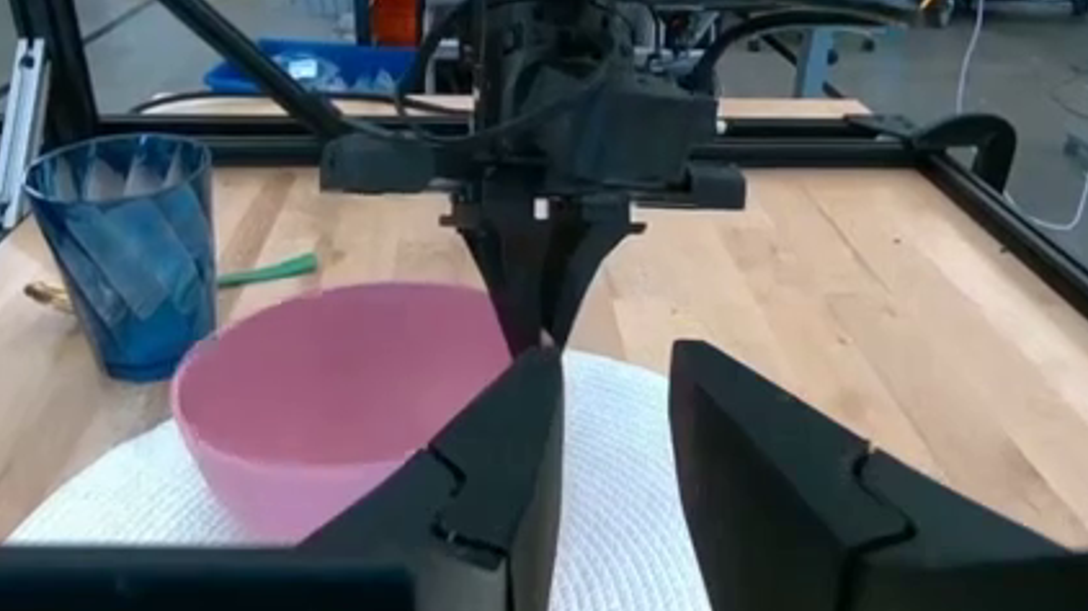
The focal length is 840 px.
Which direction in the image, down or up, should the pink bowl at (326, 385) be moved toward the blue cup?
Answer:
Up.
To bring the pink bowl at (326, 385) to the blue cup, should the robot move it toward the left or the right side of the image?
Answer:
Left.
